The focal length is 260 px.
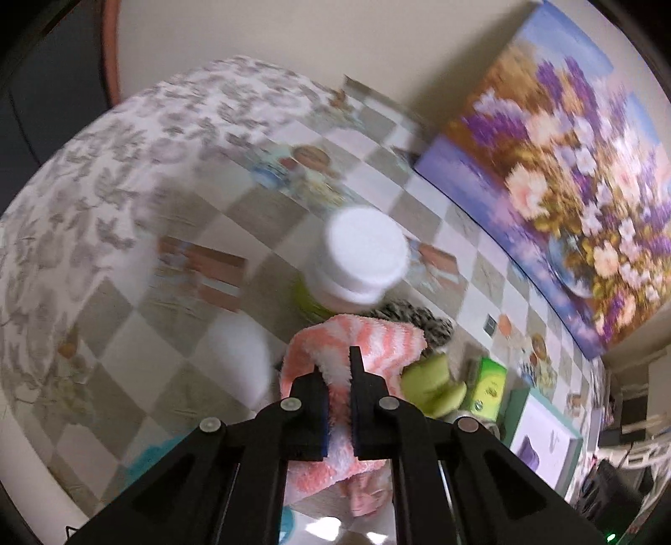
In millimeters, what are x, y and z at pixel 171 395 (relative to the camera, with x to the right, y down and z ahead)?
(-131, 87, 164)

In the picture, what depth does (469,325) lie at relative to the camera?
0.273m

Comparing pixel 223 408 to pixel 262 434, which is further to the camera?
pixel 223 408

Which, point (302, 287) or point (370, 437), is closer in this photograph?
point (370, 437)

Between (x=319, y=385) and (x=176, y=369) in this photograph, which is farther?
(x=176, y=369)

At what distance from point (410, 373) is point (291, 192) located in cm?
22.1

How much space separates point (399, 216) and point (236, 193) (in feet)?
0.626

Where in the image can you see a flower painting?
[566, 176]

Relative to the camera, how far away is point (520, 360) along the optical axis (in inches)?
11.13

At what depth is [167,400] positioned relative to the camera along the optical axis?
161mm

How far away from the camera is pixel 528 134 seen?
227 millimetres

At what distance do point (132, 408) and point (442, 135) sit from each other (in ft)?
1.541

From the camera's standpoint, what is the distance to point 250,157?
10.52 inches

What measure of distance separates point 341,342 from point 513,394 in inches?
11.26

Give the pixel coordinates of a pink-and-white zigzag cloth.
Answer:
(358, 340)

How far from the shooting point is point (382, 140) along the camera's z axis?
0.355m

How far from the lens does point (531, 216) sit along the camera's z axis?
0.294m

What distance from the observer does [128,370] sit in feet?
0.512

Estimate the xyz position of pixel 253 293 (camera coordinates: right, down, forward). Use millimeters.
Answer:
(-70, 5, 215)

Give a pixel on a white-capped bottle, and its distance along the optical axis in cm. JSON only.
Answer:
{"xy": [360, 259], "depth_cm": 13.5}
